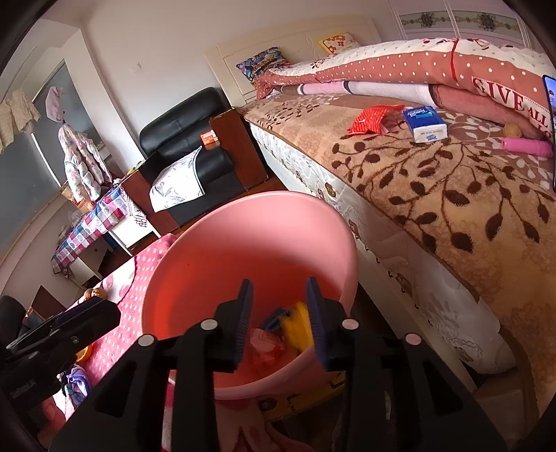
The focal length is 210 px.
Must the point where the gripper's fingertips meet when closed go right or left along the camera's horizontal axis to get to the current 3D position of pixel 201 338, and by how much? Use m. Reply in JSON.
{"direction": "left", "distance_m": 0.030}

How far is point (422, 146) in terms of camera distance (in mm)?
227

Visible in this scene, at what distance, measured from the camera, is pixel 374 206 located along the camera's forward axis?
0.864 feet

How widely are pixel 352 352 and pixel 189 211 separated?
1.466 m

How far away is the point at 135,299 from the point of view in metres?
0.257

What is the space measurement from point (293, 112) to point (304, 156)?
24.7 cm

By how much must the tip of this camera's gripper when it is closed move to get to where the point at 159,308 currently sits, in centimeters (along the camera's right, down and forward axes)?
(-13.5, 5.2, 7.2)

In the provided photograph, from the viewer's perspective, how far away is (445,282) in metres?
0.183

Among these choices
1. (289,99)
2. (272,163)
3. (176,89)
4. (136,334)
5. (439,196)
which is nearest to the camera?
(439,196)

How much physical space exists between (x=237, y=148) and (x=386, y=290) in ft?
3.816

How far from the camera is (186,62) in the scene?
131.7 cm

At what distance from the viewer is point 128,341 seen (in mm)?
200

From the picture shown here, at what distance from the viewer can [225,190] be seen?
4.500 ft

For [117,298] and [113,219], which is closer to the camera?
[117,298]

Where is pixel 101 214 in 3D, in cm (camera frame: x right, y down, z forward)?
(-130.9, -10.8, 118.0)

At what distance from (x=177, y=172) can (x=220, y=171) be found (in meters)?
0.290

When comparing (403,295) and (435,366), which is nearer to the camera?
(435,366)

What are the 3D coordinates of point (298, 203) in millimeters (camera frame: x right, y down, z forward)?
(21, -28, 230)

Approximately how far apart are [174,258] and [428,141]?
37.5cm

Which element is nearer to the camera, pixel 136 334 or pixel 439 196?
pixel 439 196

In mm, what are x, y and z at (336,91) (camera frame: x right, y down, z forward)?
(203, -483, 623)

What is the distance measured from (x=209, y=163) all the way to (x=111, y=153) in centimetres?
121.6

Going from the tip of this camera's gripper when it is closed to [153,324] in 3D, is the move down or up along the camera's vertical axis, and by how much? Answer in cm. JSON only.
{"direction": "down", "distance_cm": 6.2}

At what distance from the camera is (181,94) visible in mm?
1484

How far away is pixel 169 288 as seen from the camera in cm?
22.9

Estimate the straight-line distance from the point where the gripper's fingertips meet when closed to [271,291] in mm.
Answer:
214

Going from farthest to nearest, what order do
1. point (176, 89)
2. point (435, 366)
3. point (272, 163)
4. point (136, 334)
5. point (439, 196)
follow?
point (176, 89) > point (272, 163) > point (136, 334) > point (439, 196) > point (435, 366)
